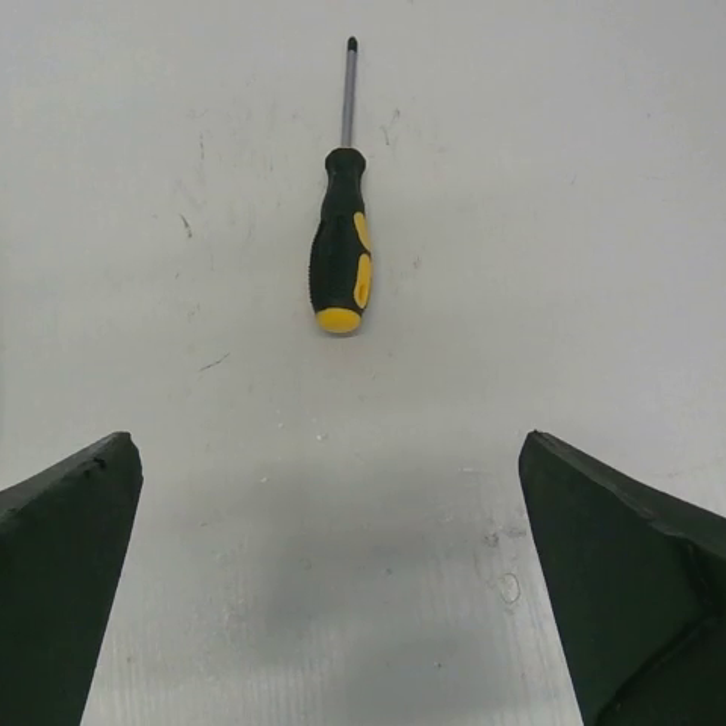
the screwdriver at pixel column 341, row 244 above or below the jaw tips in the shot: above
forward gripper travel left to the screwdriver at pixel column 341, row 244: 13cm
